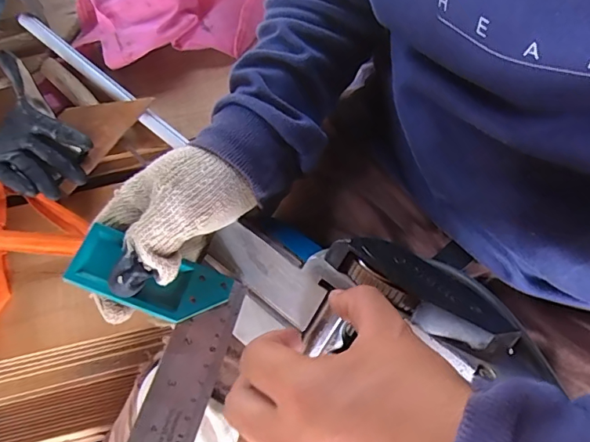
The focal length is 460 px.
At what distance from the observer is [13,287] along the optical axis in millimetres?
555

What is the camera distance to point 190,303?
0.300 meters

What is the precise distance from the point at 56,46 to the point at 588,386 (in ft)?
2.311

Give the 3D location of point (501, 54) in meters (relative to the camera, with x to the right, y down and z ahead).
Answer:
(0.108, -0.088, 0.240)

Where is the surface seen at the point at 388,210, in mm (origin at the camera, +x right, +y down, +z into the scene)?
(77, -9, 387)

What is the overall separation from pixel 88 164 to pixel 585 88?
53.8 cm

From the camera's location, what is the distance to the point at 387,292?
27.8 cm

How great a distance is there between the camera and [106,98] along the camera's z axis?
2.049ft

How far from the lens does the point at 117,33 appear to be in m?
0.590

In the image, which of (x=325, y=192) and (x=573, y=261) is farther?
(x=325, y=192)

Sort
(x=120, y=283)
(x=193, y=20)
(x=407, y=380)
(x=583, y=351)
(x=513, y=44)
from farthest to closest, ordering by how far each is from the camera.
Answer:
(x=193, y=20), (x=583, y=351), (x=120, y=283), (x=513, y=44), (x=407, y=380)

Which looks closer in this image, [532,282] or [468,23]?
[468,23]

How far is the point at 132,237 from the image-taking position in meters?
0.284

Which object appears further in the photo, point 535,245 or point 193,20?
point 193,20

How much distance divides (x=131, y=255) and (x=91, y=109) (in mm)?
373

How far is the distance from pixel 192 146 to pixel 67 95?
0.400 meters

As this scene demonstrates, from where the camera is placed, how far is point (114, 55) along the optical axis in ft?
1.925

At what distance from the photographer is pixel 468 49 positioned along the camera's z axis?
0.852 feet

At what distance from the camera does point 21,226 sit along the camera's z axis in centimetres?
57.1

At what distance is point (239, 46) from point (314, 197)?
32.7 centimetres

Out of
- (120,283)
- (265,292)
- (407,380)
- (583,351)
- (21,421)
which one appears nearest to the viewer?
(407,380)

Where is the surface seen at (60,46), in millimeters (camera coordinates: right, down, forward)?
(-325, -242, 612)

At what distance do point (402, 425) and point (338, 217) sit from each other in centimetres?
21.2
